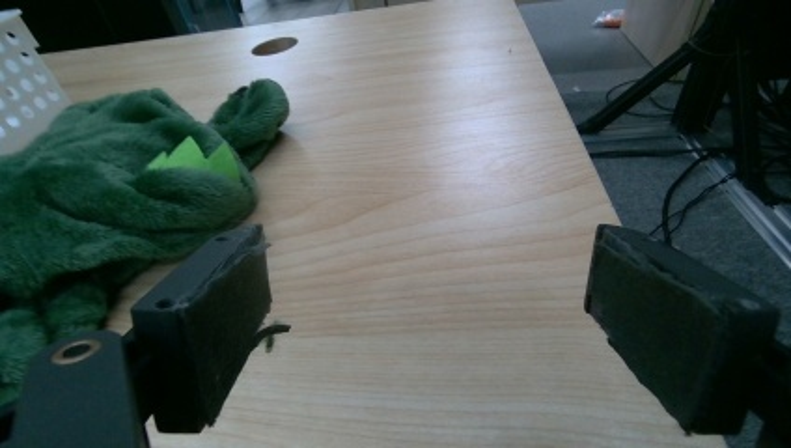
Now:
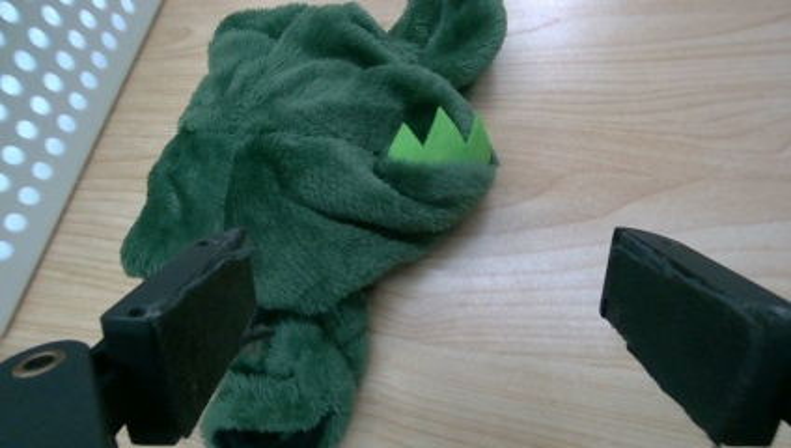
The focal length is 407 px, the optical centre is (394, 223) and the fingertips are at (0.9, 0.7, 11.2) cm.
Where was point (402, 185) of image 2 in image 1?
[141, 185]
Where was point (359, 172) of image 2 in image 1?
[108, 179]
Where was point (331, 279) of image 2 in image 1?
[48, 257]
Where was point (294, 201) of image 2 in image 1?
[46, 204]
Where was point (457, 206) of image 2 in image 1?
[190, 203]
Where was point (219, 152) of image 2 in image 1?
[2, 179]
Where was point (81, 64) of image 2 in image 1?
out of view
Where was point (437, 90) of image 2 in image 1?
[195, 129]
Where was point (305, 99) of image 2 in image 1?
[91, 141]
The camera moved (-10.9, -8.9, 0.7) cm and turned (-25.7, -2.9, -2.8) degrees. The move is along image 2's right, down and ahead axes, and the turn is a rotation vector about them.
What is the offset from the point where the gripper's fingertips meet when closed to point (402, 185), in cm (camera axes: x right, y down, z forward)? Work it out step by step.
Same point in image 1: (141, 185)
Lens distortion: small
Without the rotation = (141, 185) rotated by (25.7, 2.9, 2.8) degrees = (137, -32)
Parallax in x = 137 - 402 = -265 px
Pixels from centre = 137 - 394 = -257 px
Depth = (focal length · move right - pixels from centre · move ahead) / parallax = (407 · (-10.9) - (-257) · 0.7) / (-265) = (-4436.3 - (-179.9)) / (-265) = -4256.4 / (-265) = 16.1 cm
Right of the camera = (x - centre x) · depth / focal length = (402 - 394) · 16.1 / 407 = 0.3 cm
Down from the camera = (y - centre y) · depth / focal length = (185 - 223) · 16.1 / 407 = -1.5 cm
Offset = (right, down, depth) - fingertips = (0.3, -1.5, 16.1) - (0.9, 0.7, 11.2) = (-0.6, -2.2, 4.9) cm
Is that point where the fingertips would close? no
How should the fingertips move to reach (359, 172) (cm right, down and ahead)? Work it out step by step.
Same point in image 1: (108, 179)
Lens distortion: small
Without the rotation = (108, 179) rotated by (25.7, 2.9, 2.8) degrees = (99, -41)
Parallax in x = 99 - 359 = -260 px
Pixels from centre = 99 - 394 = -295 px
Depth = (focal length · move right - pixels from centre · move ahead) / parallax = (407 · (-10.9) - (-295) · 0.7) / (-260) = (-4436.3 - (-206.5)) / (-260) = -4229.8 / (-260) = 16.3 cm
Right of the camera = (x - centre x) · depth / focal length = (359 - 394) · 16.3 / 407 = -1.4 cm
Down from the camera = (y - centre y) · depth / focal length = (172 - 223) · 16.3 / 407 = -2.0 cm
Offset = (right, down, depth) - fingertips = (-1.4, -2.0, 16.3) - (0.9, 0.7, 11.2) = (-2.3, -2.7, 5.1) cm
Is that point where the fingertips would close? no
